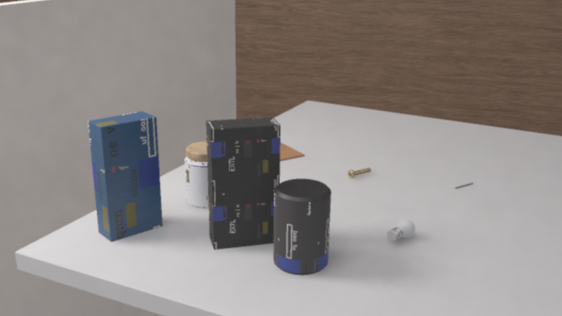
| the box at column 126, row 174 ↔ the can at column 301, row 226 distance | 269 mm |
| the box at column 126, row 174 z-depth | 919 mm |
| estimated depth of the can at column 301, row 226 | 822 mm |
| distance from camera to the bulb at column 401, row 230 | 937 mm |
